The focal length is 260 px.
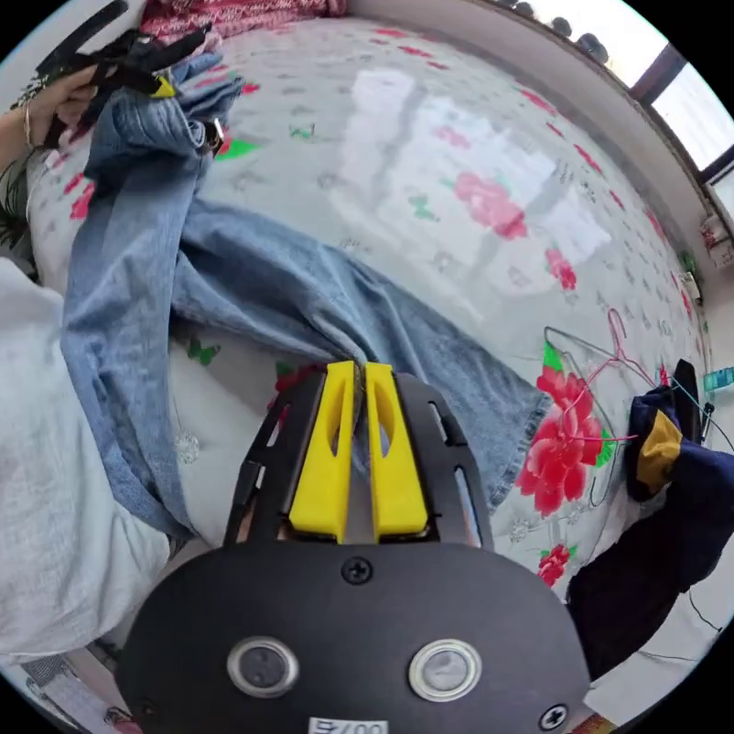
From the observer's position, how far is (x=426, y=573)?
4.2cm

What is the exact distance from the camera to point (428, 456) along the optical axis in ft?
0.246

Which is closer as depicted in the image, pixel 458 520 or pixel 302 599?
pixel 302 599

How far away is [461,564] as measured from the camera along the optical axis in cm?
4.3

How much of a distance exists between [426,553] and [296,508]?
3.5 centimetres

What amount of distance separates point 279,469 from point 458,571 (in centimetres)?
5.5

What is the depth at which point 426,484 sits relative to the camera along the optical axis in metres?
0.067

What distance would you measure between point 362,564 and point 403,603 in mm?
12

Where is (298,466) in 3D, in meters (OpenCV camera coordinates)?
(-0.020, 0.029, 0.071)

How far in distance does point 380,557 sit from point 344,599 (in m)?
0.012

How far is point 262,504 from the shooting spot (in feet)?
0.196

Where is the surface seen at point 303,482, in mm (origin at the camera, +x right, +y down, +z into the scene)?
(-18, 33, 67)

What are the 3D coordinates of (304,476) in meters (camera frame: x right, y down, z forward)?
(-0.018, 0.032, 0.069)

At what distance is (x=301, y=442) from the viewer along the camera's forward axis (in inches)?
3.08

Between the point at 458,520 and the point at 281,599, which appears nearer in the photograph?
the point at 281,599

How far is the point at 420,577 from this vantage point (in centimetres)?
4.2

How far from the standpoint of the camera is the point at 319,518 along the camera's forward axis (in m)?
0.059

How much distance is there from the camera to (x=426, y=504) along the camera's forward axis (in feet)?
0.207

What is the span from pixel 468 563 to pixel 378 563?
2.0cm
